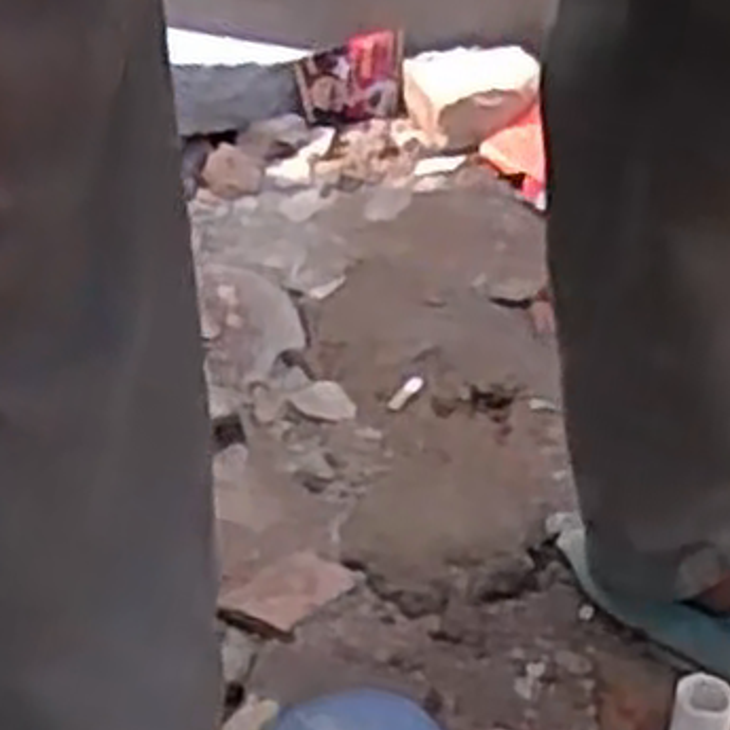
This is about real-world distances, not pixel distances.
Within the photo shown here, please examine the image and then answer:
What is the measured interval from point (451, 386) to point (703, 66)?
0.544m

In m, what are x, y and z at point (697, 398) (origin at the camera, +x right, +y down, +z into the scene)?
(0.159, 0.016, 0.739)

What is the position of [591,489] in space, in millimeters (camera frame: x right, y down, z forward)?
(124, 68, 843)

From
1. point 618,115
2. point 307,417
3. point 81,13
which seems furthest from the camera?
point 307,417

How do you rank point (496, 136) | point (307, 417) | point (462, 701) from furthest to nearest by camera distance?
point (496, 136)
point (307, 417)
point (462, 701)

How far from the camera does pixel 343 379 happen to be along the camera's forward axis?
114.6cm

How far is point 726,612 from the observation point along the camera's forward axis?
879mm

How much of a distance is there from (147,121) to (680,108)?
220mm

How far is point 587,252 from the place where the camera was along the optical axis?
27.82 inches

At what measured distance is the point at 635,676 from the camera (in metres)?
0.893

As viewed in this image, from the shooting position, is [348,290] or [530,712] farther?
[348,290]

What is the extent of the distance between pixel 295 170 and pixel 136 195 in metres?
0.812

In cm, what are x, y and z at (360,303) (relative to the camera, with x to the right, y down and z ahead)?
(-0.3, -4.8, 120.9)

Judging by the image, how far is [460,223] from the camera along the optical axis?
1296 mm

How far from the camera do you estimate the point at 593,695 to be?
0.890m

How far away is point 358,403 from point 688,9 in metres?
0.555

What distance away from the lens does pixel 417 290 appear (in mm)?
1227

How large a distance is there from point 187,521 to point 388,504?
409 millimetres

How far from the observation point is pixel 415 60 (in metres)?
1.419

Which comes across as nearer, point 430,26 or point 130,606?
point 130,606

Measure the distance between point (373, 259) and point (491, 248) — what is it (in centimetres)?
9.8

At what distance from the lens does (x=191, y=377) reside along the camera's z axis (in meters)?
0.622

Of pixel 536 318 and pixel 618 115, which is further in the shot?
pixel 536 318
